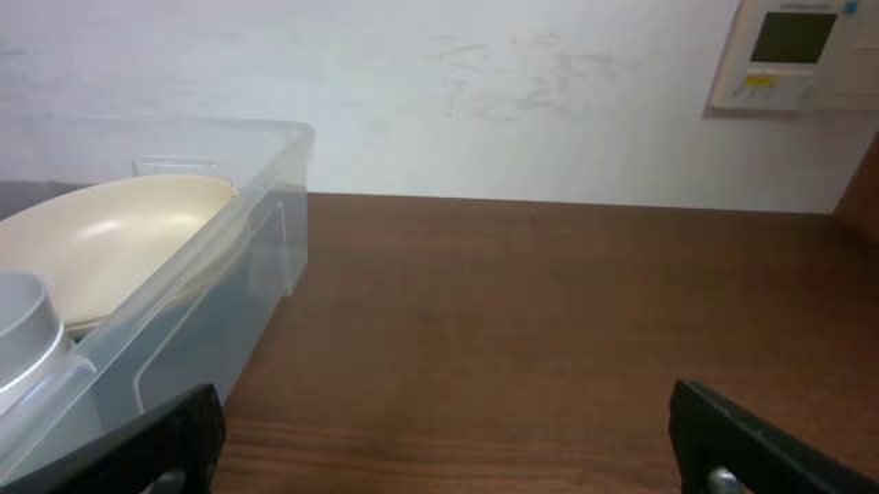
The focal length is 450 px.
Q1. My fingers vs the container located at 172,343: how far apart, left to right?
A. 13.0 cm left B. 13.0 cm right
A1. A

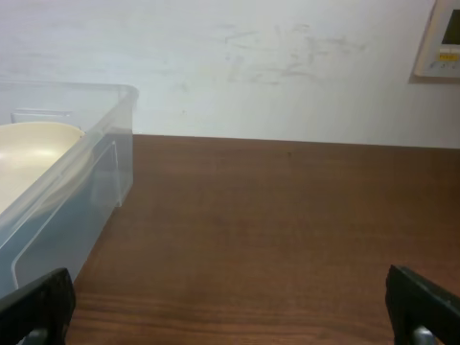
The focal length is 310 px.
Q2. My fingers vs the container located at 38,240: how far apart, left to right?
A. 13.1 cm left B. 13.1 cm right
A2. A

